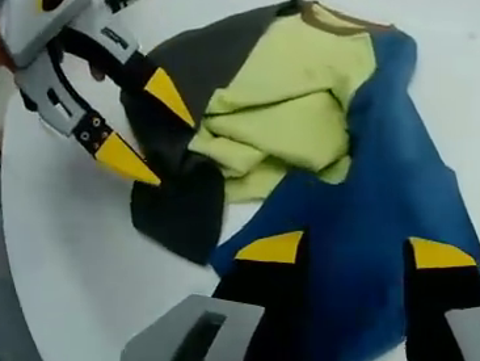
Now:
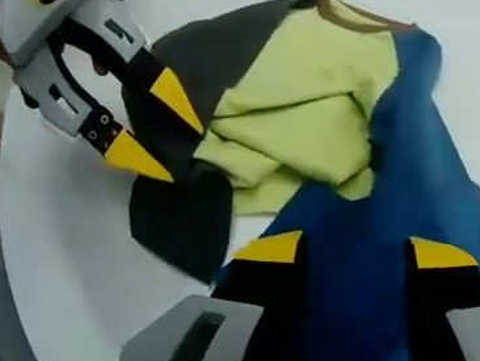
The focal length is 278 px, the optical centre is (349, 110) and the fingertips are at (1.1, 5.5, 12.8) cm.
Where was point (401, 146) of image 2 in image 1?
[376, 135]
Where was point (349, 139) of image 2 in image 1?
[329, 131]
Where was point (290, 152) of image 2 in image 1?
[276, 144]
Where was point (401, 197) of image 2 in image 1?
[378, 181]
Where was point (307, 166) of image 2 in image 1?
[291, 155]
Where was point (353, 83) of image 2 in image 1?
[332, 80]
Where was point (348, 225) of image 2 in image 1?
[331, 207]
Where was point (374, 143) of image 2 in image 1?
[351, 133]
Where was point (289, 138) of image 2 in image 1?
[275, 131]
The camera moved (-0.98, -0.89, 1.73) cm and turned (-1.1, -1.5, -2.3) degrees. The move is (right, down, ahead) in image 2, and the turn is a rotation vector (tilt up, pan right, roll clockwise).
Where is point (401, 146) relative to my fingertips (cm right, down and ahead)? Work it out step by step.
Match in image 1: (376, 135)
Lens distortion: small
With the camera's turn undone = (376, 135) rotated by (1.1, 1.5, 2.3) degrees = (382, 131)
Parallax in x = 382 - 401 = -19 px
Pixels from centre = 382 - 349 = 33 px
Depth = (focal length * move right - pixels from centre * move ahead) / parallax = (278 * (-0.98) - 33 * 1.73) / (-19) = (-272.44 - 57.09) / (-19) = -329.53 / (-19) = 17.3 cm
Right of the camera = (x - centre x) * depth / focal length = (401 - 349) * 17.3 / 278 = 3.2 cm
Down from the camera = (y - centre y) * depth / focal length = (146 - 110) * 17.3 / 278 = 2.2 cm
Offset = (right, down, depth) - fingertips = (3.2, 2.2, 17.3) - (1.1, 5.5, 12.8) = (2.1, -3.3, 4.5) cm
Between the fingers? no
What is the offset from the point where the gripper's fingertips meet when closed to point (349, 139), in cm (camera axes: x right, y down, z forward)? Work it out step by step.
Match in image 1: (329, 131)
Lens distortion: small
With the camera's turn undone = (329, 131) rotated by (1.1, 1.5, 2.3) degrees = (336, 125)
Parallax in y = 125 - 139 = -14 px
Pixels from centre = 125 - 110 = 15 px
Depth = (focal length * move down - pixels from centre * move ahead) / parallax = (278 * (-0.89) - 15 * 1.73) / (-14) = (-247.42 - 25.95) / (-14) = -273.37 / (-14) = 19.5 cm
Right of the camera = (x - centre x) * depth / focal length = (349 - 349) * 19.5 / 278 = 0.0 cm
Down from the camera = (y - centre y) * depth / focal length = (139 - 110) * 19.5 / 278 = 2.0 cm
Offset = (right, down, depth) - fingertips = (0.0, 2.0, 19.5) - (1.1, 5.5, 12.8) = (-1.1, -3.5, 6.7) cm
Between the fingers? no
